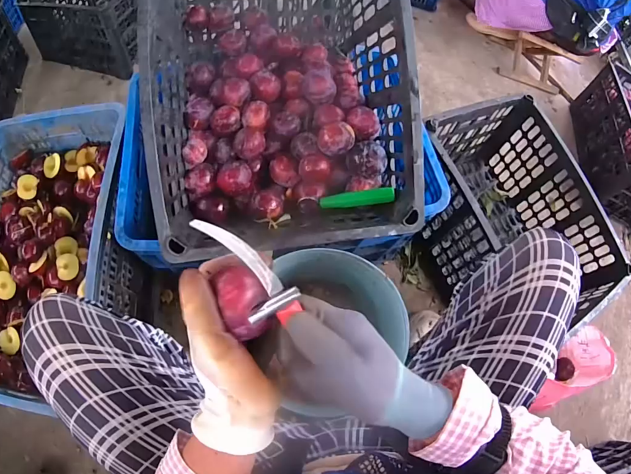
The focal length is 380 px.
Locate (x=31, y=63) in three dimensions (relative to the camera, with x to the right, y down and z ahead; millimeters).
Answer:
(-1005, -609, 935)

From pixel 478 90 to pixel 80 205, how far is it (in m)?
1.176

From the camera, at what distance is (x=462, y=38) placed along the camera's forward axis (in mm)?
1199

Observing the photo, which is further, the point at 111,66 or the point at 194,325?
the point at 111,66

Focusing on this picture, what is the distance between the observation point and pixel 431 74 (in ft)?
3.662

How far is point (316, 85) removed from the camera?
530mm

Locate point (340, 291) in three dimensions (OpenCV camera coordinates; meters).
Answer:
(0.047, 0.104, 0.707)

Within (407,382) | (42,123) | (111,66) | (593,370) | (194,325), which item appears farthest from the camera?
(111,66)

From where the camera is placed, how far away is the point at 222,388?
242mm

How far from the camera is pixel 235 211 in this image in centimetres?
55.6

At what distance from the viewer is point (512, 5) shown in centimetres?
94.4

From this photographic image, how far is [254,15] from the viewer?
0.583 meters

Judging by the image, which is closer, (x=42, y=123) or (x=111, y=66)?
(x=42, y=123)

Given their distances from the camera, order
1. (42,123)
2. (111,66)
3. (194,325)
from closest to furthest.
(194,325) < (42,123) < (111,66)

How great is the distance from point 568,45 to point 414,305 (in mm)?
993

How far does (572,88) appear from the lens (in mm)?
1243

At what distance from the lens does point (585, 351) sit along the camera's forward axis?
0.742 metres

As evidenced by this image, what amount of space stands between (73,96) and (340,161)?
913 mm

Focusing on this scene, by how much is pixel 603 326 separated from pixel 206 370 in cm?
112.4

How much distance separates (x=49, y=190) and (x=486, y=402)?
806mm

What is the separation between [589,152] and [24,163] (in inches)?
64.42

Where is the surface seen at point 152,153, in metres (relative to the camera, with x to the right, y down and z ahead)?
(-0.191, -0.098, 0.405)
